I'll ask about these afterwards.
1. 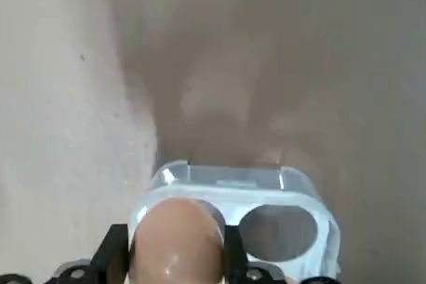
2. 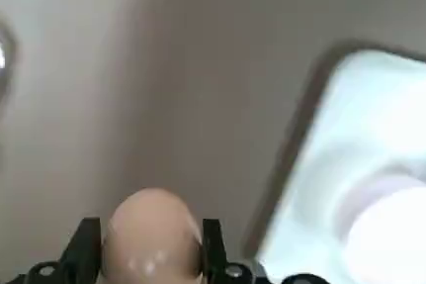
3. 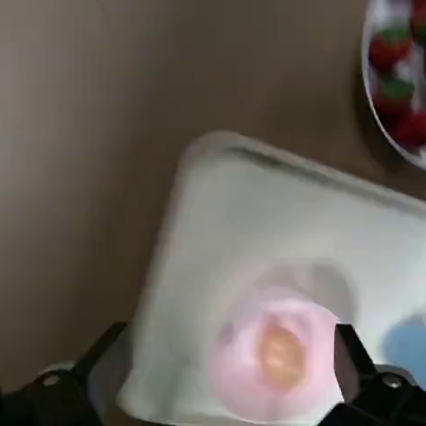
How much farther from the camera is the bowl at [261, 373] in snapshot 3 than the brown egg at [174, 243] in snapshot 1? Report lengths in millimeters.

171 mm

